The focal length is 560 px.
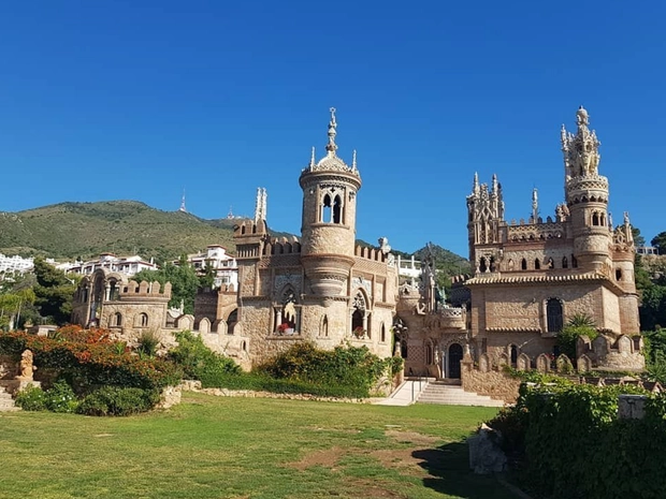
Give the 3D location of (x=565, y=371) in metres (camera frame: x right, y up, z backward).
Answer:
(13.12, -6.91, -32.00)

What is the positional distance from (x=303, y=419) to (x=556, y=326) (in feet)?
89.5

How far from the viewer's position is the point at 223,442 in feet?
48.2

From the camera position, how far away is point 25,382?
1998cm

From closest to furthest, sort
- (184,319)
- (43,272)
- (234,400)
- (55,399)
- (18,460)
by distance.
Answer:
(18,460)
(55,399)
(234,400)
(184,319)
(43,272)

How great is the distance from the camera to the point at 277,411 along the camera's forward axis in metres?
22.8

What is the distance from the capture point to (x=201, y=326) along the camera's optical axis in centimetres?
3163

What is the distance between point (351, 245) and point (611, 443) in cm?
2547

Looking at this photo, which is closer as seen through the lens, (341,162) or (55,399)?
(55,399)

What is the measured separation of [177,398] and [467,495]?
14.6 m

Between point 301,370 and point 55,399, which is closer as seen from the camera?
point 55,399

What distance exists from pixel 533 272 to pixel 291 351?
2280 centimetres

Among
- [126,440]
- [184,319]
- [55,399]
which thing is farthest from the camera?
[184,319]

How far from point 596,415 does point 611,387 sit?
128cm

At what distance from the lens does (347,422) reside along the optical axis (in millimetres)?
19944

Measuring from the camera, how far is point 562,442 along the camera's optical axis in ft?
33.4

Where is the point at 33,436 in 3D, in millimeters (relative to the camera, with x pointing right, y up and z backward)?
(-7700, -4811, -14450)

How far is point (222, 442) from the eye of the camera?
14.7 metres

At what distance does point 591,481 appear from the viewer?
884 centimetres

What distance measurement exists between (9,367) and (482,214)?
3907 cm

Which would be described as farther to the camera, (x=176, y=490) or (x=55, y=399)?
(x=55, y=399)

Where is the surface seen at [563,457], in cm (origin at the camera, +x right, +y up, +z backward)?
(406, -367, -1000)

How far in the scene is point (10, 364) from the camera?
869 inches
